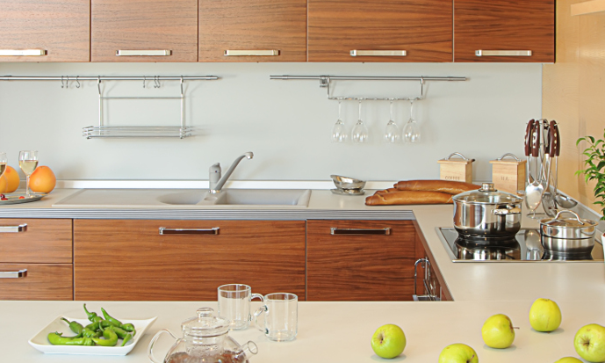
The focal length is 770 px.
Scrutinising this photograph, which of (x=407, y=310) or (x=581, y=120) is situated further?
(x=581, y=120)

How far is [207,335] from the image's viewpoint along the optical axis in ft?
4.21

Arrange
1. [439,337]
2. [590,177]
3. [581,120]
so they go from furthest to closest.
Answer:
[581,120]
[590,177]
[439,337]

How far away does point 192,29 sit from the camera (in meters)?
3.57

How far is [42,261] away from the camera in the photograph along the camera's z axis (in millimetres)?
3432

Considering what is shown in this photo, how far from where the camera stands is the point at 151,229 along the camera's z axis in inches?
134

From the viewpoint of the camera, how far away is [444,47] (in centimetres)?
356

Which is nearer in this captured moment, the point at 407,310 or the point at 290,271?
the point at 407,310

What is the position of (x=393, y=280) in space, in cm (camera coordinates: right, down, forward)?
(40, 44, 338)

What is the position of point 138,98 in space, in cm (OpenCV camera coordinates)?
(-85, -43, 401)

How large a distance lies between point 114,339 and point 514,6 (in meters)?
2.71

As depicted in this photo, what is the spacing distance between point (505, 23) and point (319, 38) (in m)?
0.88

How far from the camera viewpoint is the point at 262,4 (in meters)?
3.55

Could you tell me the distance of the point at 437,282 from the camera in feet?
7.73

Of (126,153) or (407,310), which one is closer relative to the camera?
(407,310)

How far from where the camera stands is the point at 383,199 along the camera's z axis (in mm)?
3481

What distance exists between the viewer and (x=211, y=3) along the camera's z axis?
140 inches

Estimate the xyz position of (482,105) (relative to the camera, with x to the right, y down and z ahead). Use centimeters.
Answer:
(94, -39, 396)

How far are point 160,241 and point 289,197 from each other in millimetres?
767

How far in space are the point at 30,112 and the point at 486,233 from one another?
8.49ft

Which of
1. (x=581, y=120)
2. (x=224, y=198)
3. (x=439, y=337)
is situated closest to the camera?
(x=439, y=337)

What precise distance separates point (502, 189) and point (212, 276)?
1.43 metres

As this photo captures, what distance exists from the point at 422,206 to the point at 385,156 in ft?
2.17
